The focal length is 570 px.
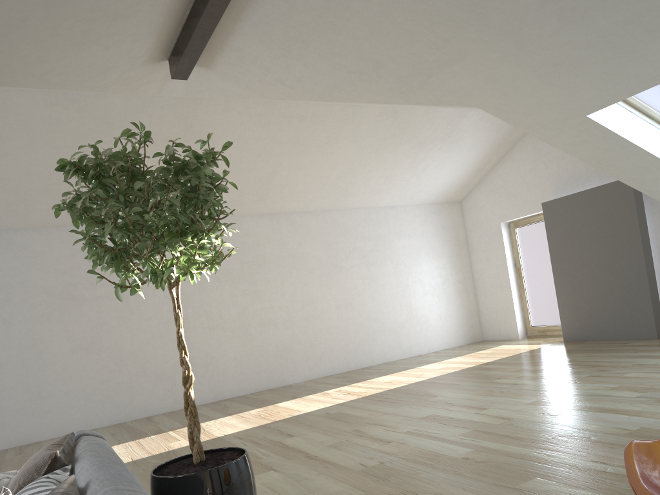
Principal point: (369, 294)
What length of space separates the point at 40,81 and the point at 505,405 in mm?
4703

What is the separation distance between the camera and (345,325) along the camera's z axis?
976 centimetres

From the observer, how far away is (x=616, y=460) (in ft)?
10.8

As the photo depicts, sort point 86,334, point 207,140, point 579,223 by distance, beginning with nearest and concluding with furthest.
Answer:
point 207,140 → point 86,334 → point 579,223

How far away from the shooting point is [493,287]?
10819mm

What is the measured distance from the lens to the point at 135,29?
443 cm

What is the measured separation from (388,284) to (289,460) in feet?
19.9

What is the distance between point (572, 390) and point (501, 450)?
186cm

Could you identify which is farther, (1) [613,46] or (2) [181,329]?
(1) [613,46]

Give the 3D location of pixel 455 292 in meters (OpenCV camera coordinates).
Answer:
(1.65, -0.04, 11.01)

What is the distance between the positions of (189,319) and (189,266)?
6402 millimetres

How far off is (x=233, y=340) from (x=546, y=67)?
5.99 metres

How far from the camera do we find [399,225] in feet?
34.5

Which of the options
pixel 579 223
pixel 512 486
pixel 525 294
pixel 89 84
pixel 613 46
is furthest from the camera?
pixel 525 294

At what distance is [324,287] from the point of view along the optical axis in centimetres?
962

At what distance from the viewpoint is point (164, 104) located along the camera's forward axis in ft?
20.8

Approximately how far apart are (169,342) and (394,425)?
451cm

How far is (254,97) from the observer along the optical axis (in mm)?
5899

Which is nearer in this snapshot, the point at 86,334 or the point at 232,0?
the point at 232,0

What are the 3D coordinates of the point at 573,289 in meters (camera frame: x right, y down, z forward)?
(3.15, -0.08, 8.85)

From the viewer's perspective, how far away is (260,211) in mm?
9093

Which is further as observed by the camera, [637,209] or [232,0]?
[637,209]

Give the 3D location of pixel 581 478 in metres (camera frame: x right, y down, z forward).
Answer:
(1.15, 1.00, 3.10)
